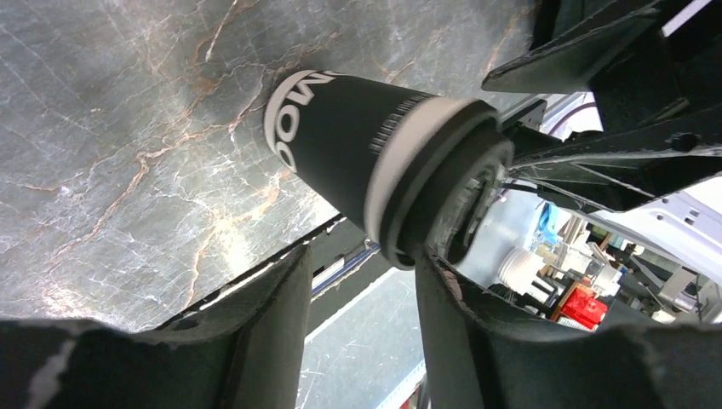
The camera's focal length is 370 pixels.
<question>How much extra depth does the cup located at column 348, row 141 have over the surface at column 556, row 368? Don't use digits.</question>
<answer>Twelve centimetres.</answer>
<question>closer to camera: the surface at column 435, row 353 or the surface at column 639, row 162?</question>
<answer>The surface at column 435, row 353.</answer>
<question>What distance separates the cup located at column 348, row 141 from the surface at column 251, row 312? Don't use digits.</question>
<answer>Ten centimetres.</answer>
